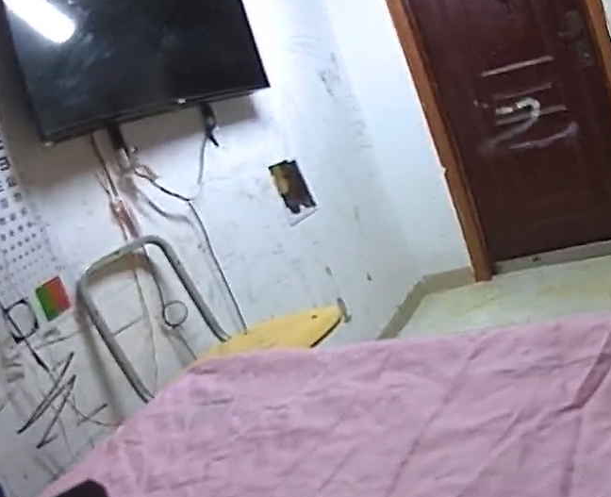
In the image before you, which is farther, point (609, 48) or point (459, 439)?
point (609, 48)

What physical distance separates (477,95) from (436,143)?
0.294 m

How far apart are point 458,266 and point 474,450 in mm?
2603

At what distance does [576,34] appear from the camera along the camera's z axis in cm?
223.3

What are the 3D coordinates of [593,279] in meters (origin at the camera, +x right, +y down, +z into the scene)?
(1.193, 0.102, 2.218)

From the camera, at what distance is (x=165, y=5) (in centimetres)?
152.6

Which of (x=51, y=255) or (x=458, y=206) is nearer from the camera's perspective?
(x=51, y=255)

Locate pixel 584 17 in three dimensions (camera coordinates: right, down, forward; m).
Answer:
(1.124, -1.067, 2.192)

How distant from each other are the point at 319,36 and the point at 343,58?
0.205 m

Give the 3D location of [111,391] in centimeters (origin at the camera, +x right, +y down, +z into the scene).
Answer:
(-43.2, 28.7, 119.3)

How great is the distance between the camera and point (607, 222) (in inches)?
94.01

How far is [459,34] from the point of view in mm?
2469

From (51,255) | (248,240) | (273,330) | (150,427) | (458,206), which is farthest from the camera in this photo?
(458,206)

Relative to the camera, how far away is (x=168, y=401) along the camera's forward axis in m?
0.476

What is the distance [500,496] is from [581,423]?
5.5cm

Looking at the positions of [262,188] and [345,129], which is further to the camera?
[345,129]

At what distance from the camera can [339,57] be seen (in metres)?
2.627

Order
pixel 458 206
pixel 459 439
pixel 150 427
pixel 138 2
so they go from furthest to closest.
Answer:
pixel 458 206 → pixel 138 2 → pixel 150 427 → pixel 459 439

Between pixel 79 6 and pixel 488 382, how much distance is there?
135.6 cm

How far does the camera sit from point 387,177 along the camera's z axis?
2760 mm

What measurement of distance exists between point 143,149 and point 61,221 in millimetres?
341

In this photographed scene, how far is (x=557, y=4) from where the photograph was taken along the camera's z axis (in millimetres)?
2236

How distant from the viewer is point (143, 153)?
4.793ft
